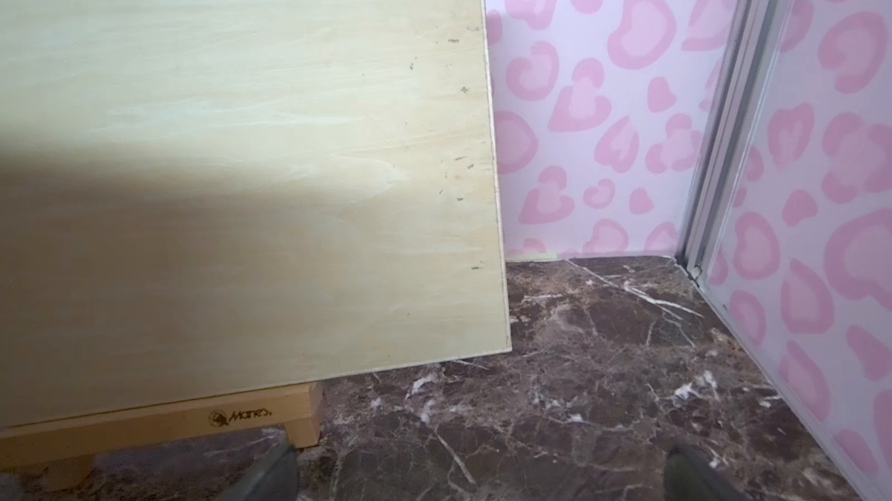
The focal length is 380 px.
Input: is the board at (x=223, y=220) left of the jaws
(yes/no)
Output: Yes
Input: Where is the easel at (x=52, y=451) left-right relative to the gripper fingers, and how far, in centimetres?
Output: Left: 27.1 centimetres
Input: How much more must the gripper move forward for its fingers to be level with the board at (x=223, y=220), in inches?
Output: ~6.3 inches
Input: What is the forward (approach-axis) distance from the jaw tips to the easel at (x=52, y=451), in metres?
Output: ~0.083 metres
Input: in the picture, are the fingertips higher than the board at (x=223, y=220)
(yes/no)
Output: No
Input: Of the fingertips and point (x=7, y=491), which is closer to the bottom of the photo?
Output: Point (x=7, y=491)
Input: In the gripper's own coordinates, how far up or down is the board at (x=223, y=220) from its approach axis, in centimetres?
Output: Down: 2.8 centimetres
